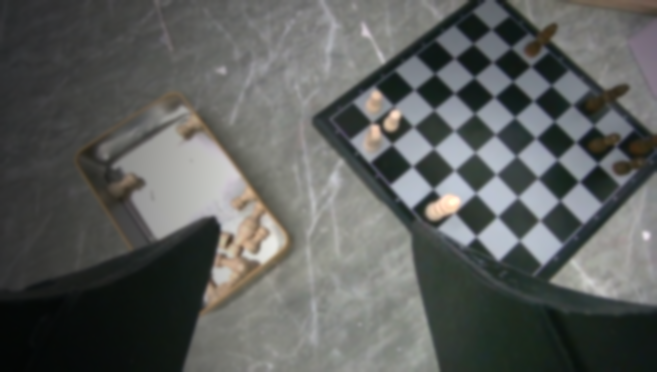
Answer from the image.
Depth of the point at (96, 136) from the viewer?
14.3 in
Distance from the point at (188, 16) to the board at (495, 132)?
15.1 in
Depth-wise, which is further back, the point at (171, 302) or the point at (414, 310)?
The point at (414, 310)
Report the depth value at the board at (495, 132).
14.2 in
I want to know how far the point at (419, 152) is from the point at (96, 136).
13.8 in
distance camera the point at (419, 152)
13.9 in
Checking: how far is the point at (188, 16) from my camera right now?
15.8 in
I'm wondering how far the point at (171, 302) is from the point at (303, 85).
12.6 in
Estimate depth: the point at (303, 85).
15.2 in
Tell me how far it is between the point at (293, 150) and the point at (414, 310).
8.1 in
